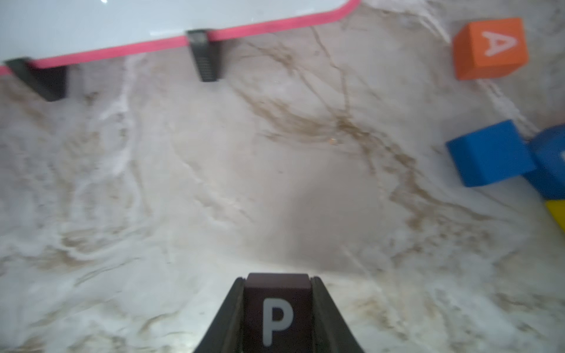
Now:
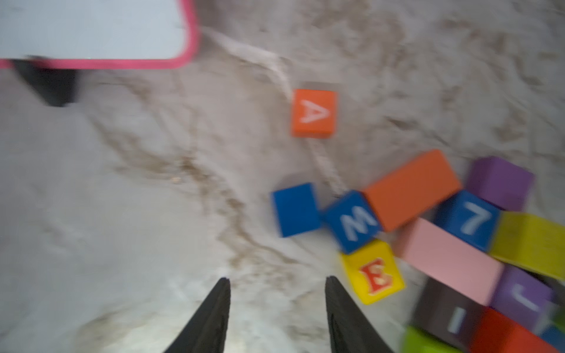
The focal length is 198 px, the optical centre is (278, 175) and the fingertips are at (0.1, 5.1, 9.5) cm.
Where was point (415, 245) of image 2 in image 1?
out of view
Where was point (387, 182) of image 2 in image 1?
out of view
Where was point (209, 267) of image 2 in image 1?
[385, 230]
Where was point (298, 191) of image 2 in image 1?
[496, 130]
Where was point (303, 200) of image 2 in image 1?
[504, 140]
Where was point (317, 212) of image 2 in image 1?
[526, 151]
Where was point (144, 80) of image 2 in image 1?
[285, 47]
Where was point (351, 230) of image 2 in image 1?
out of view
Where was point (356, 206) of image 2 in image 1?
out of view
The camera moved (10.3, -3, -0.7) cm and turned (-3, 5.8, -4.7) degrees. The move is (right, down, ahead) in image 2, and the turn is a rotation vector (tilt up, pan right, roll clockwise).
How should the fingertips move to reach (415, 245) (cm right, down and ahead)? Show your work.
Same point in image 1: out of view, so can't triangulate
Depth by eye: about 13.1 cm
Right of the camera: about 9.1 cm
Down from the camera: about 4.3 cm
Offset = (right, down, depth) - fingertips = (9.1, 4.3, 13.1) - (0.1, 5.1, 9.5) = (9.0, -0.8, 3.6) cm
Between the fingers? no
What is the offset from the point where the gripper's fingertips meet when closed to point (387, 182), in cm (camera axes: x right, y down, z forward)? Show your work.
Same point in image 1: out of view, so can't triangulate
Depth by eye: about 13.4 cm
Right of the camera = (x - centre x) * depth / focal length = (387 - 278) * 13.4 / 198 = 7.4 cm
Down from the camera = (y - centre y) * depth / focal length = (182 - 175) * 13.4 / 198 = 0.5 cm
Offset = (right, down, depth) - fingertips = (7.4, 0.5, 13.4) - (0.1, 5.1, 9.5) = (7.3, -4.6, 3.9) cm
Between the fingers? no
